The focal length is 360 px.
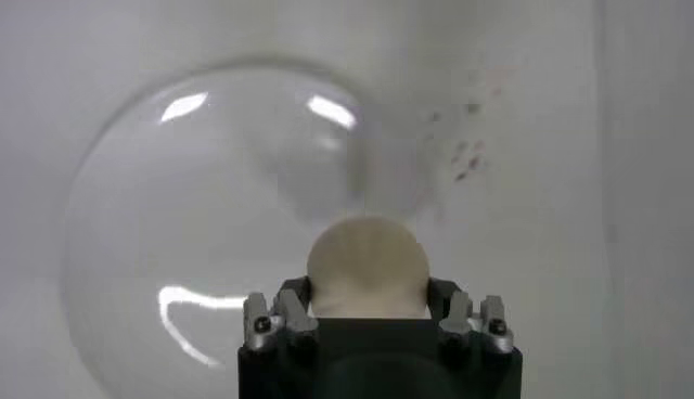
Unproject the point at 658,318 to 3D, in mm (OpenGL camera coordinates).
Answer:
(321, -122, -368)

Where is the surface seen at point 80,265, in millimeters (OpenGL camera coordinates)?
(-217, -51, -282)

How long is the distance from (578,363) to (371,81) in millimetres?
353

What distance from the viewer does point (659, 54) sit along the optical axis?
0.359 metres

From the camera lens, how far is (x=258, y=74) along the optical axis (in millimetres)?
299

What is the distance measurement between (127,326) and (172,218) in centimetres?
9.7

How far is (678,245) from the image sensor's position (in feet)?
1.203

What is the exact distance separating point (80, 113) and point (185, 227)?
0.420 feet

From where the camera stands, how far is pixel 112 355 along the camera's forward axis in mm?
289

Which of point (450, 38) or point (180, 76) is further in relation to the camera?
point (450, 38)

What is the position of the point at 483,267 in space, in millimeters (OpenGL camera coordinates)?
(129, -65, -346)

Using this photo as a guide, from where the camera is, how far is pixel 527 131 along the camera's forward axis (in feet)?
1.152

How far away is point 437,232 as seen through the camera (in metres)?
0.337

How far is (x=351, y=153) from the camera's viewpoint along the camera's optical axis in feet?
1.056

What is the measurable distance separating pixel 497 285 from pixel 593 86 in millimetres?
227

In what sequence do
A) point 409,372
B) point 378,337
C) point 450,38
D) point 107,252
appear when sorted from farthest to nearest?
point 450,38 → point 107,252 → point 378,337 → point 409,372

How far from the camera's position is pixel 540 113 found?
35.3 cm

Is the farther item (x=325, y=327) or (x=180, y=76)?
(x=180, y=76)

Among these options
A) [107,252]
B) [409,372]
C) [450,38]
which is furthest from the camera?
[450,38]

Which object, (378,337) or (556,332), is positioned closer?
(378,337)

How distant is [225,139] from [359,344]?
22.6 cm

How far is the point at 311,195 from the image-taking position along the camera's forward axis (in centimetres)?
31.9

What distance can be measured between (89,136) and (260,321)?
0.255 metres
